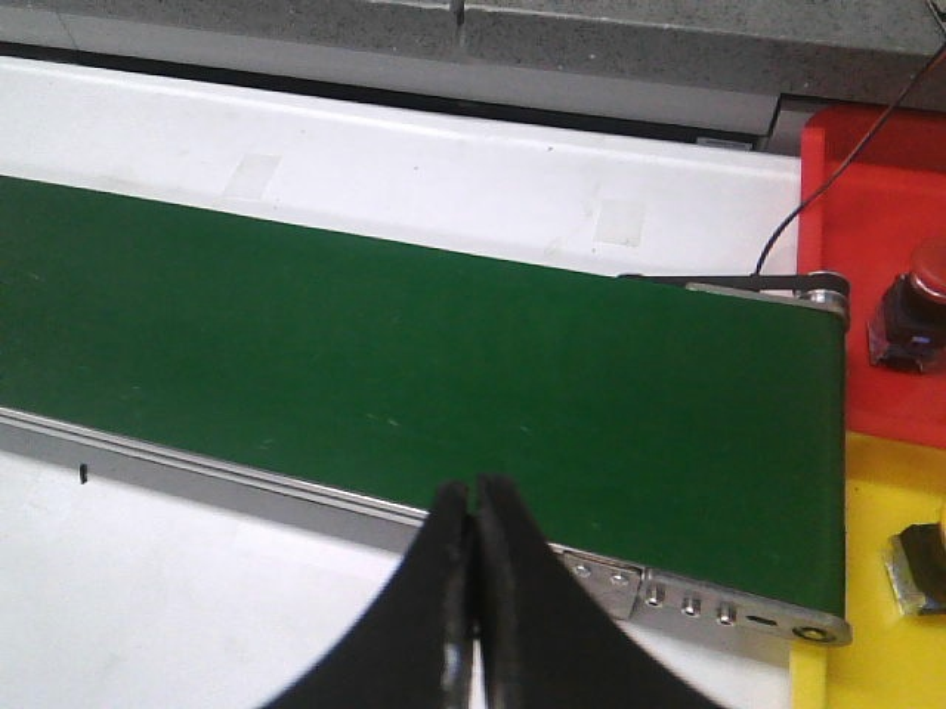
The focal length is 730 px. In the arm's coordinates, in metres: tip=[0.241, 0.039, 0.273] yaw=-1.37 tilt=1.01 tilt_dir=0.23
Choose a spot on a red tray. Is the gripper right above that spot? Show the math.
Red tray: at (862, 229)
Spot straight below the gripper: below the image
Error right in the image ≈ 0.233 m
Error up in the image ≈ 0.294 m
Image right, in the arm's axes = (cos(yaw), sin(yaw)) = (cos(-1.37), sin(-1.37)) = (0.199, -0.980)
Image up, in the arm's axes = (-sin(yaw), cos(yaw)) = (0.980, 0.199)
Move = error right · image right + error up · image up = 0.233 · (0.199, -0.980) + 0.294 · (0.980, 0.199) = (0.334, -0.170) m
Goal = tip + move = (0.241, 0.039) + (0.334, -0.170) = (0.575, -0.131) m
Distance to move = √(0.334² + (-0.170)²) = 0.375 m
Lined up (within 0.02 m)? 0.375 ≥ 0.02, so no
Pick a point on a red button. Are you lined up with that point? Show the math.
Red button: at (927, 259)
Spot straight below the gripper: below the image
Error right in the image ≈ 0.212 m
Error up in the image ≈ 0.202 m
Image right, in the arm's axes = (cos(yaw), sin(yaw)) = (cos(-1.37), sin(-1.37)) = (0.199, -0.980)
Image up, in the arm's axes = (-sin(yaw), cos(yaw)) = (0.980, 0.199)
Move = error right · image right + error up · image up = 0.212 · (0.199, -0.980) + 0.202 · (0.980, 0.199) = (0.240, -0.168) m
Goal = tip + move = (0.241, 0.039) + (0.240, -0.168) = (0.481, -0.129) m
Distance to move = √(0.240² + (-0.168)²) = 0.293 m
Lined up (within 0.02 m)? 0.293 ≥ 0.02, so no
